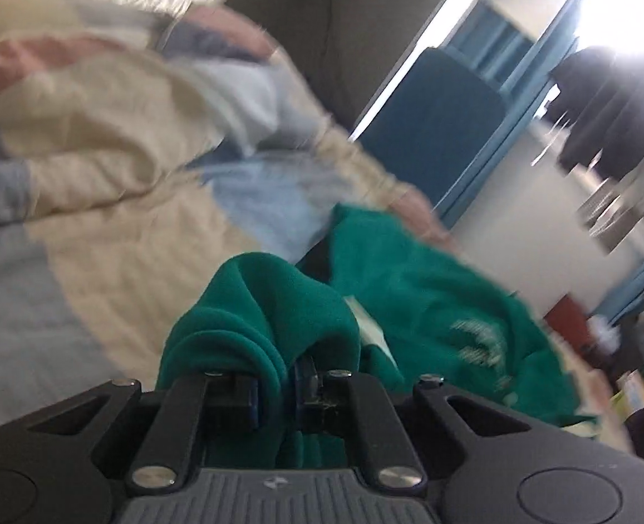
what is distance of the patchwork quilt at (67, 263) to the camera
around 340 mm

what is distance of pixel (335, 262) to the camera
around 513 mm

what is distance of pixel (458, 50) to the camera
around 1954 mm

